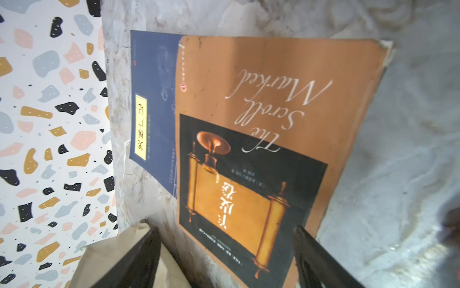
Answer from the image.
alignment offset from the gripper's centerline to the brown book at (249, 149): right: 1.8 cm / up: 2.4 cm
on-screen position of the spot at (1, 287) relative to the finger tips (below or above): below
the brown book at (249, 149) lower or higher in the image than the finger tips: higher
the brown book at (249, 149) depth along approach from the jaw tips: 5.4 cm
